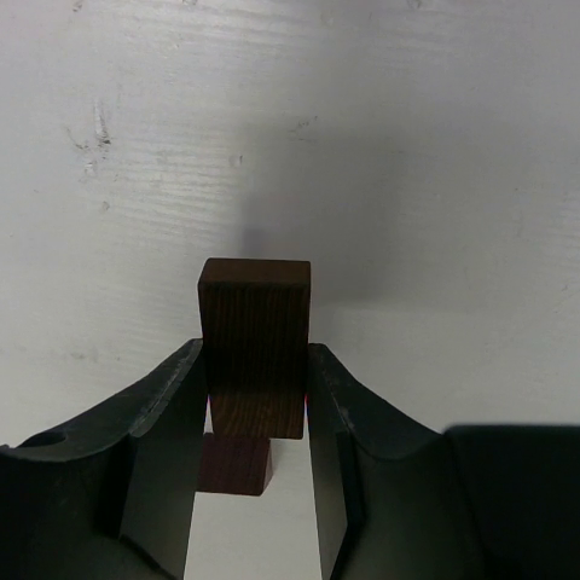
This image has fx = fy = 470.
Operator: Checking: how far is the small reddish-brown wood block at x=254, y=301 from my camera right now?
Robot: approximately 5.0in
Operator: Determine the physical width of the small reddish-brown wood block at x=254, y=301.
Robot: approximately 1.2in
